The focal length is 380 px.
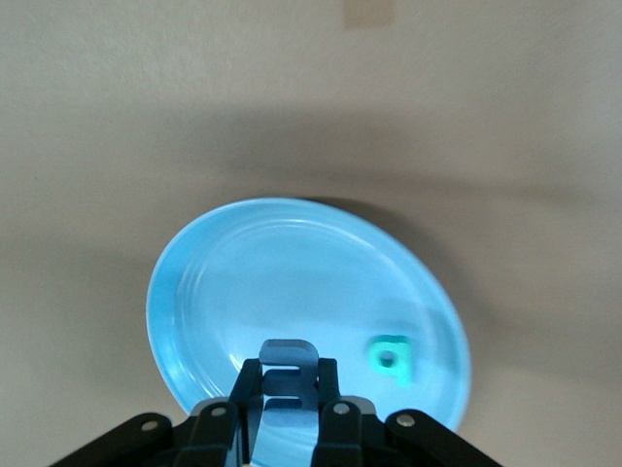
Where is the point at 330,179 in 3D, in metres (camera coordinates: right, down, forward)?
(0.009, -0.032, 0.205)

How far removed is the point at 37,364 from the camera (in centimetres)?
33.5

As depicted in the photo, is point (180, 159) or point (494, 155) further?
point (180, 159)

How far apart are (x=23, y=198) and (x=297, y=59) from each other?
0.23 metres

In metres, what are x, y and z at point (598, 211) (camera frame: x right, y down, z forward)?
(0.133, -0.012, 0.174)

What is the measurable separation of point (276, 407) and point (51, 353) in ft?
0.91

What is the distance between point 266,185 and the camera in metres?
0.22

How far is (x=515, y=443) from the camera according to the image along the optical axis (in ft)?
0.74

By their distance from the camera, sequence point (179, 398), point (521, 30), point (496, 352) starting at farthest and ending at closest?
point (179, 398)
point (496, 352)
point (521, 30)

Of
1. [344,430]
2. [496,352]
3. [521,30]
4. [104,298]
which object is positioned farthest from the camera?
[104,298]

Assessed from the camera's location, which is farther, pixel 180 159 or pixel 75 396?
pixel 75 396

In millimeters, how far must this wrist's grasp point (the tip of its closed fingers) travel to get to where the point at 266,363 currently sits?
25

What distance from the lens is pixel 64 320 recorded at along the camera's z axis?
1.000 feet

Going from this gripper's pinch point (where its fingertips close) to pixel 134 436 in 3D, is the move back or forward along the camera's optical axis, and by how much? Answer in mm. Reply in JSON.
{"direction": "back", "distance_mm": 60}

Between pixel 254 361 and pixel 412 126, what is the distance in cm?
13.2

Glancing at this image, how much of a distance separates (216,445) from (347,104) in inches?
6.23

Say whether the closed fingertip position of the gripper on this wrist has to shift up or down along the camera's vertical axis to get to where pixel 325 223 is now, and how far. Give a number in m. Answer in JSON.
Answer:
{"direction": "up", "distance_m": 0.070}

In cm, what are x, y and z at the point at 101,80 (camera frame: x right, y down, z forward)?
(-12.8, -9.4, 22.4)

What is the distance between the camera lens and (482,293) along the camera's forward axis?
0.20 metres

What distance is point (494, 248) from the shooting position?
0.19 meters

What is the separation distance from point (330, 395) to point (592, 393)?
0.17m

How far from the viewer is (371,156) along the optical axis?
195 mm

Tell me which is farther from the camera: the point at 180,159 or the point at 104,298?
the point at 104,298

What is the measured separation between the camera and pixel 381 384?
233 millimetres

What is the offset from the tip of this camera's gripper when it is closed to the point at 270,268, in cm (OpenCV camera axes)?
(-1.6, -4.4, 6.3)

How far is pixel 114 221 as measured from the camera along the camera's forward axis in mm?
257
